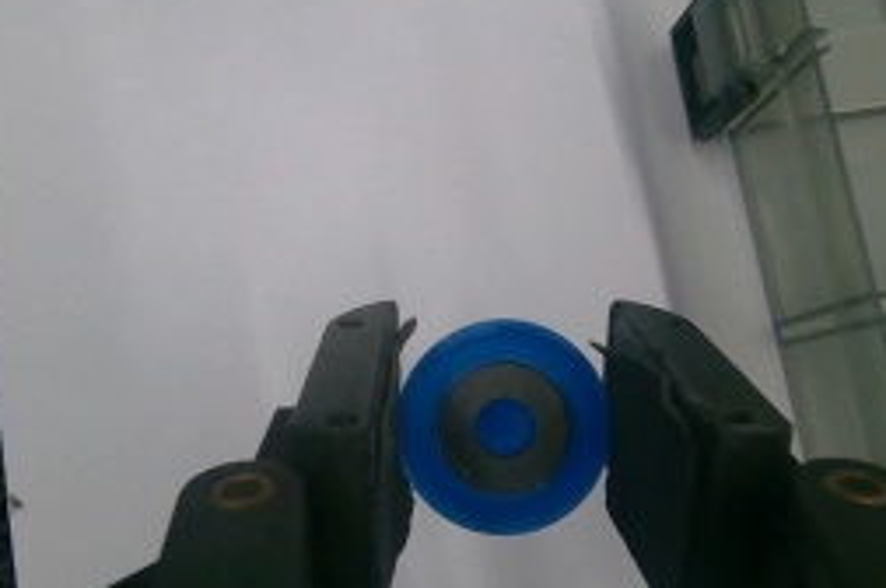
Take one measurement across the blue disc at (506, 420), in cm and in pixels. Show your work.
Physical size: about 2.5 cm
Opposite edges: (506, 320), (506, 533)
Size in pixels = 533 - 320 = 213 px
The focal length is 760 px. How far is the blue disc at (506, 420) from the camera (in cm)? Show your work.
Distance from the camera = focal length * physical size / size in pixels = 760 * 2.5 / 213 = 8.9 cm
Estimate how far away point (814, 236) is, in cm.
14.0
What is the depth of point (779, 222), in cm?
15.7
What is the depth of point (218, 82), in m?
0.174
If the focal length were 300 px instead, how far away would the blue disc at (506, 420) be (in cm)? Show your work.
Distance from the camera = focal length * physical size / size in pixels = 300 * 2.5 / 213 = 3.5 cm
